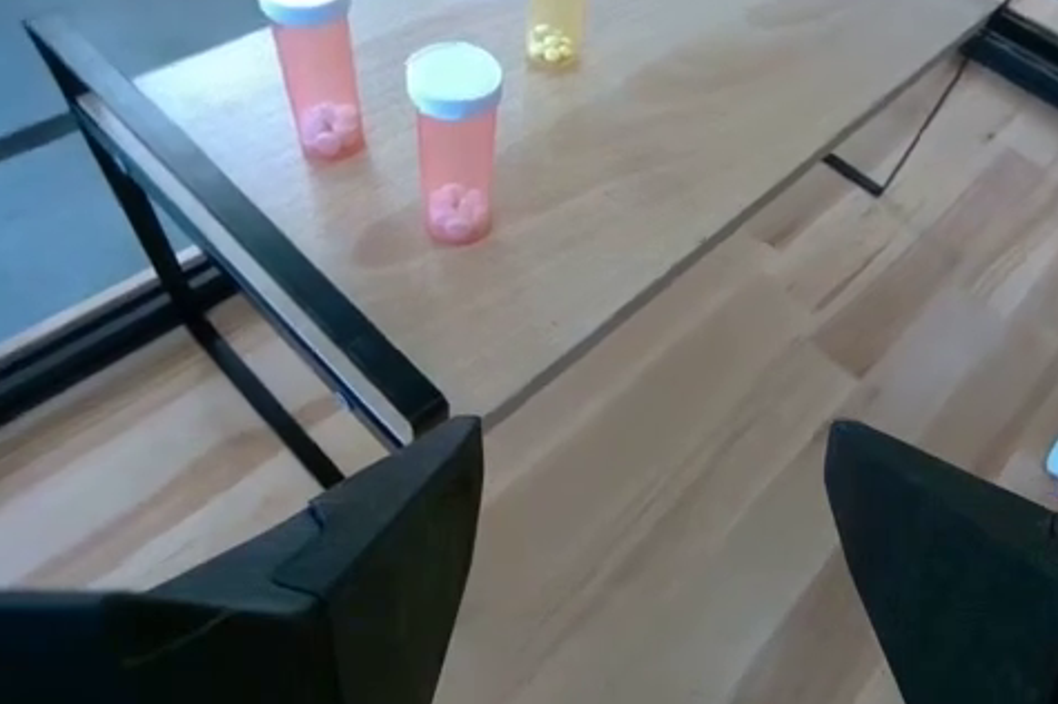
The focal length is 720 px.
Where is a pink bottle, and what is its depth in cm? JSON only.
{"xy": [304, 1], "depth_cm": 20.9}
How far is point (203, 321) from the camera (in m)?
0.376
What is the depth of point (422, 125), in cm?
20.7
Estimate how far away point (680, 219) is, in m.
0.265
